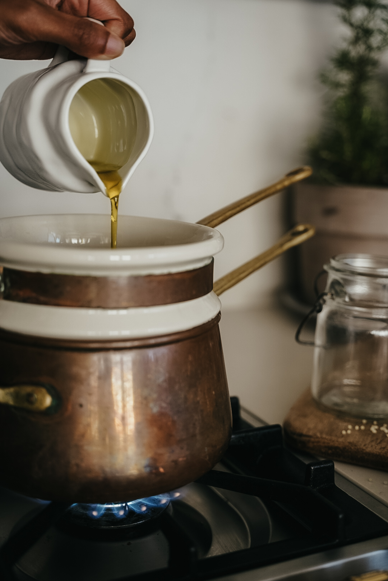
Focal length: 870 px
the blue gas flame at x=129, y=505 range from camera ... 64.8 centimeters
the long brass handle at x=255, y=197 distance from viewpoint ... 77.5 centimeters
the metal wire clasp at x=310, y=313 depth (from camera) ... 82.9 centimeters
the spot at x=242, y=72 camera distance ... 106.9 centimeters
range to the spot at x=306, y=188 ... 104.2 centimeters
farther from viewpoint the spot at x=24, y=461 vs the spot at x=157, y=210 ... The spot at x=157, y=210
